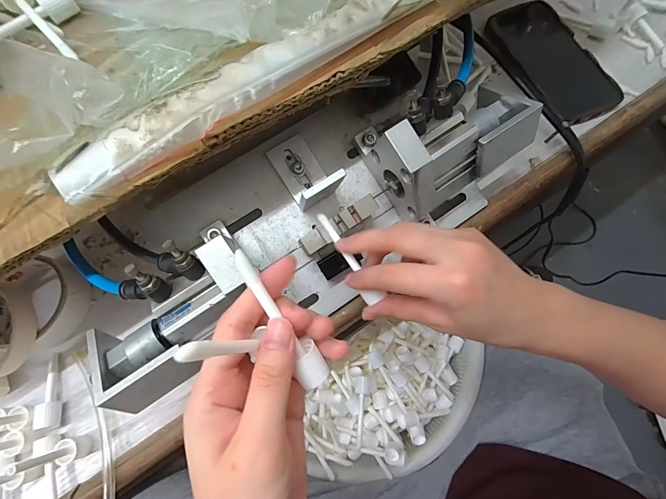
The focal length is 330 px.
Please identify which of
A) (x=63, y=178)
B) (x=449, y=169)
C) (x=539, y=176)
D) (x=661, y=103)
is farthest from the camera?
(x=661, y=103)

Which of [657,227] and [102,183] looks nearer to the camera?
[102,183]

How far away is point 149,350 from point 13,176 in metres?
0.140

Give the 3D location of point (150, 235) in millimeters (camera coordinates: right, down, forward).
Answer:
(-155, -12, 280)

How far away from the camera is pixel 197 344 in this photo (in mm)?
125

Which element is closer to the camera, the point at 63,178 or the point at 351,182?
the point at 63,178

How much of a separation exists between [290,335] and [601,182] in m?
1.358

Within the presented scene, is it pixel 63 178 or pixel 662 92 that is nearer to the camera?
pixel 63 178

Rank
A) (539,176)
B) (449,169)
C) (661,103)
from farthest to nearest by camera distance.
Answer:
(661,103) > (539,176) > (449,169)

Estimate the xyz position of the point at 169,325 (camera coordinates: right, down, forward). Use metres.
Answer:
(-0.108, 0.050, 0.218)

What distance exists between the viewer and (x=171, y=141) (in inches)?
7.56

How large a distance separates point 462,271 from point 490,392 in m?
0.314

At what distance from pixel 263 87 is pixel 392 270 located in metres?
0.137

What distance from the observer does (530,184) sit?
1.086ft

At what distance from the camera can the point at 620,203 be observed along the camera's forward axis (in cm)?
110.7

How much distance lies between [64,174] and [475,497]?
1.425ft

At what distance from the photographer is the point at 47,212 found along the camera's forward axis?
19.9 centimetres

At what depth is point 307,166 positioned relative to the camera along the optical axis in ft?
0.961

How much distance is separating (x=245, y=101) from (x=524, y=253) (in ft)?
3.335

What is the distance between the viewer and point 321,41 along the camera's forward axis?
0.206m

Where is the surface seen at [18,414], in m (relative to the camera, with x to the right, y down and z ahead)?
(-0.264, 0.139, 0.278)

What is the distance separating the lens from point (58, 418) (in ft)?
0.943

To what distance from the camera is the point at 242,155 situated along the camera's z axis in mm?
290
